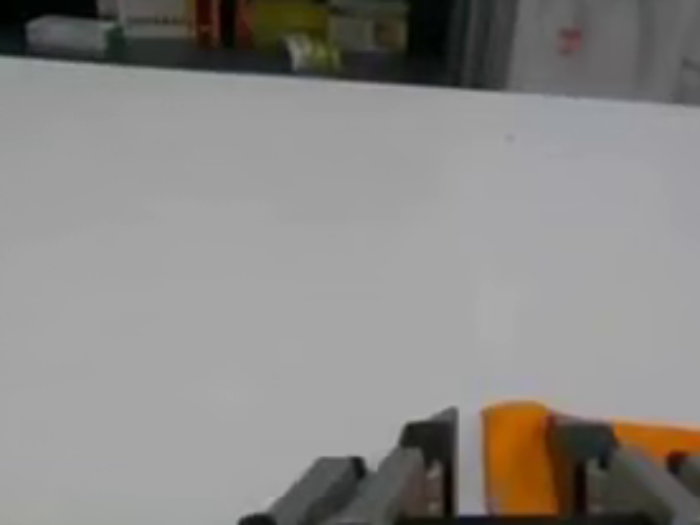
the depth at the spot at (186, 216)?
30.0 centimetres
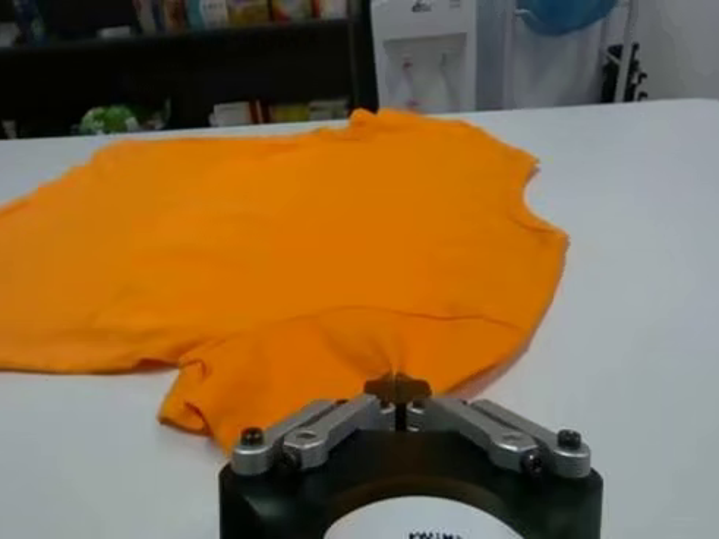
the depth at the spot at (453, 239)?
36.1 centimetres
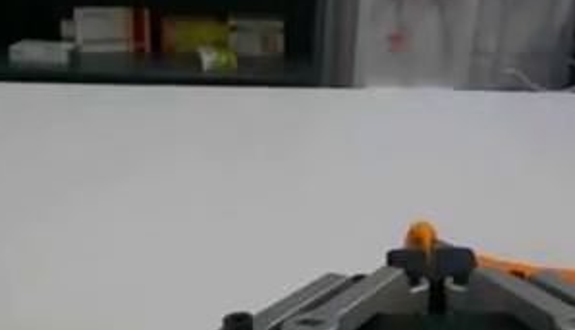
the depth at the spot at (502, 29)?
154.2 centimetres
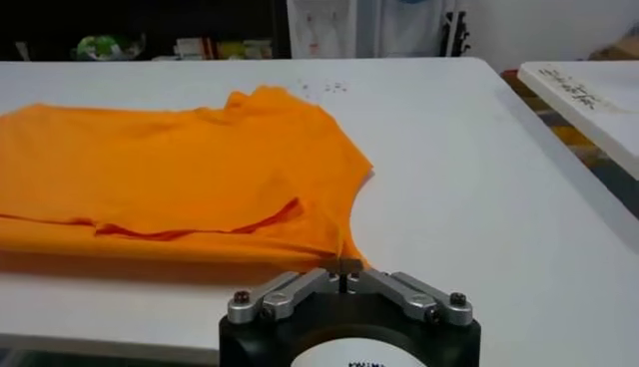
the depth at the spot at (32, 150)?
40.5 centimetres
